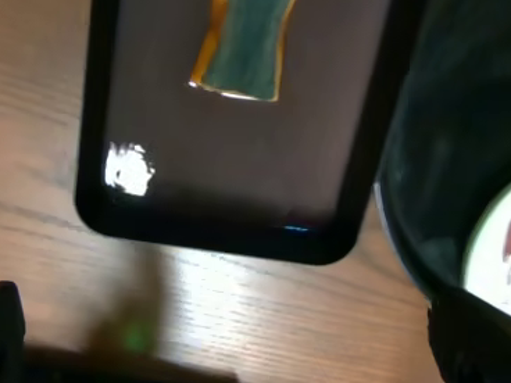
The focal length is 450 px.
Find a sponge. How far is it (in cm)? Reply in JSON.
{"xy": [252, 15], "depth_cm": 26.1}
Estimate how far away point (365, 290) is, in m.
0.357
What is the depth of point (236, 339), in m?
0.364
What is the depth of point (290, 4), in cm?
26.7
